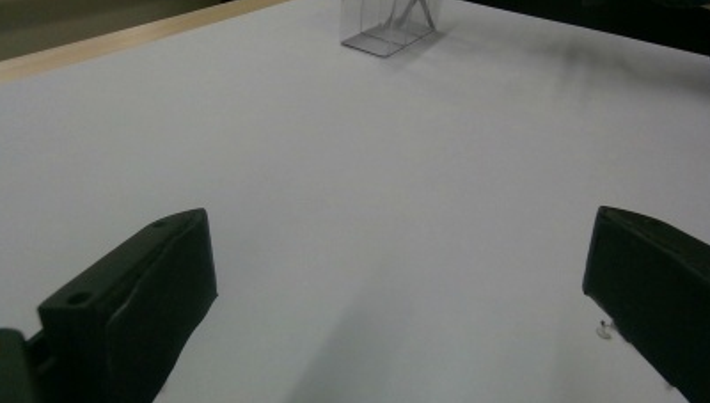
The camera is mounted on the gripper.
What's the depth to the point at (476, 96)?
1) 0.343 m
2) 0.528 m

1

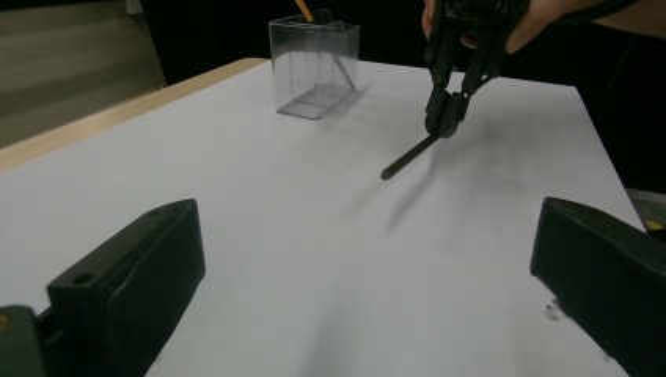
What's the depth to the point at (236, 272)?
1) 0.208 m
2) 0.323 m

1

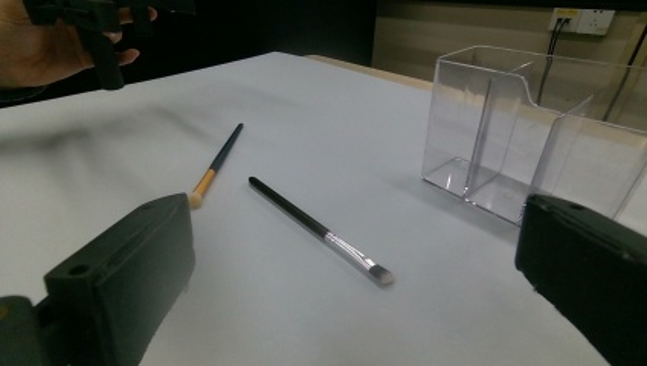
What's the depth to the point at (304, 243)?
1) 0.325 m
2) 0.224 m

2

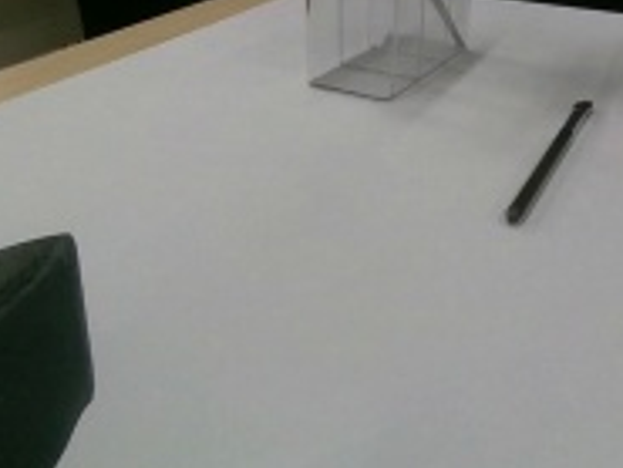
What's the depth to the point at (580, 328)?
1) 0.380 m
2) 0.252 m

2

